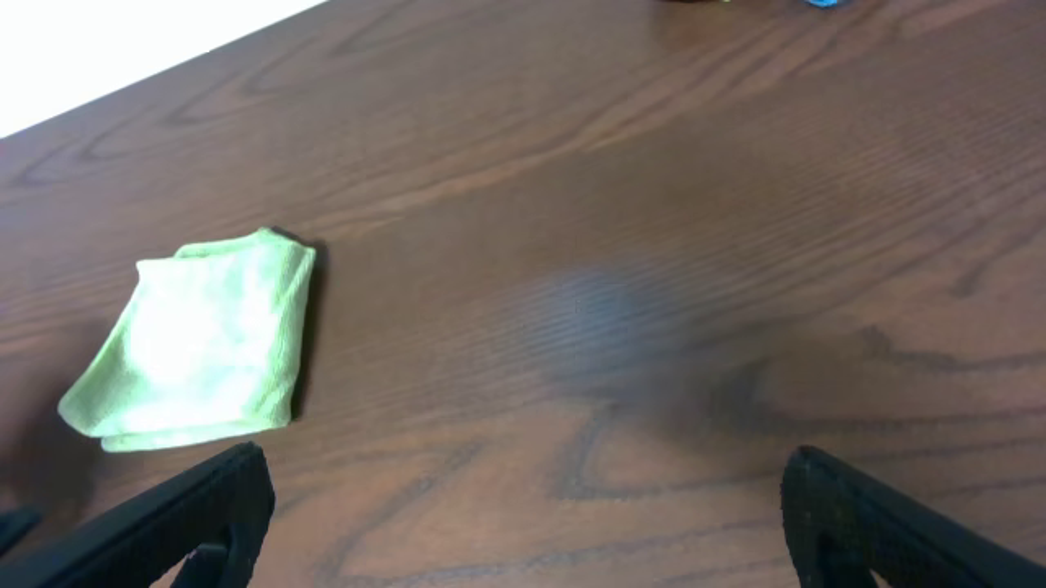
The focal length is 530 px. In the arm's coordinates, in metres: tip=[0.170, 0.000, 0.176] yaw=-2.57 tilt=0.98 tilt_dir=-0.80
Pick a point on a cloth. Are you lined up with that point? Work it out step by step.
Cloth: pixel (187, 381)
Where the gripper would land if lowered straight down: (629, 556)
Gap right in the image ≈ -0.269 m
Gap up in the image ≈ 0.101 m
Image right, in the arm's axes = (cos(yaw), sin(yaw)) = (cos(-2.57), sin(-2.57)) = (-0.841, -0.541)
Image up, in the arm's axes = (-sin(yaw), cos(yaw)) = (0.541, -0.841)
Move = gap right · image right + gap up · image up = -0.269 · (-0.841, -0.541) + 0.101 · (0.541, -0.841) = (0.281, 0.061) m
Target = tip + move = (0.170, 0.000) + (0.281, 0.061) = (0.451, 0.061) m
Distance to move = √(0.281² + 0.061²) = 0.288 m
Lined up (within 0.02 m)? 0.288 ≥ 0.02, so no
